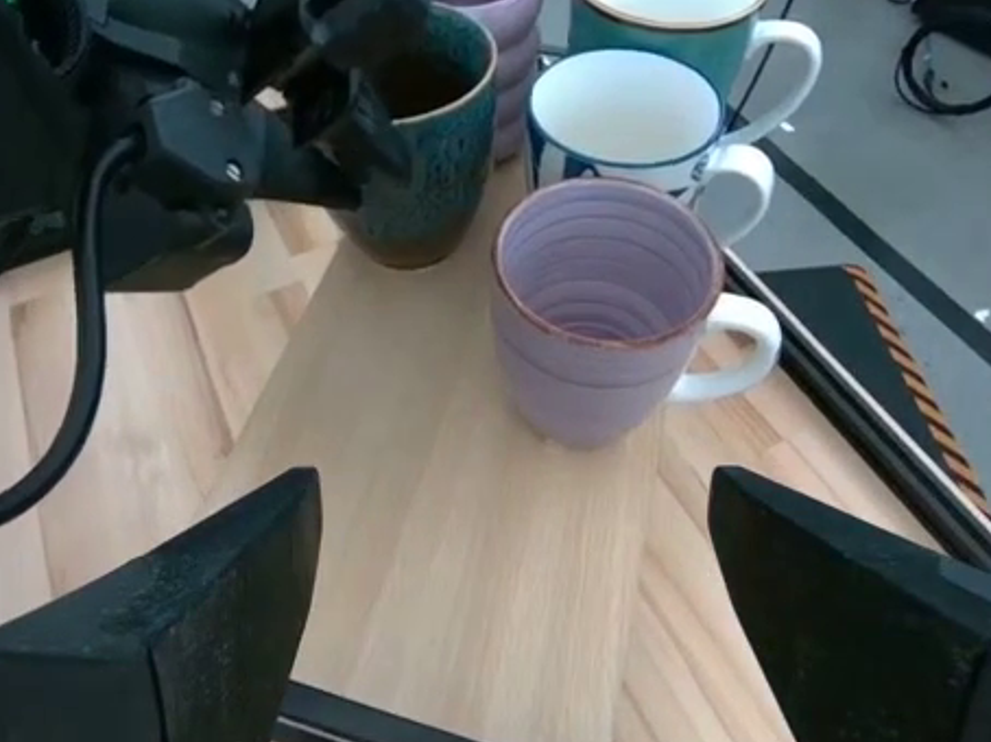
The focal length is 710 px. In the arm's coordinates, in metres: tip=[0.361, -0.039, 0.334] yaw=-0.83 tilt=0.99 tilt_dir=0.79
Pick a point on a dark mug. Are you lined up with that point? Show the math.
Dark mug: at (418, 160)
Spot straight below the gripper: (517, 725)
Offset right in the image ≈ -0.035 m
Offset up in the image ≈ 0.212 m
Image right, in the arm's axes = (cos(yaw), sin(yaw)) = (cos(-0.83), sin(-0.83)) = (0.675, -0.738)
Image up, in the arm's axes = (-sin(yaw), cos(yaw)) = (0.738, 0.675)
Move = offset right * image right + offset up * image up = -0.035 * (0.675, -0.738) + 0.212 * (0.738, 0.675) = (0.133, 0.169) m
Target = tip + move = (0.361, -0.039) + (0.133, 0.169) = (0.494, 0.130) m
Length of the move = sqrt(0.133^2 + 0.169^2) = 0.215 m
Lined up (within 0.02 m)? 0.215 >= 0.02, so no
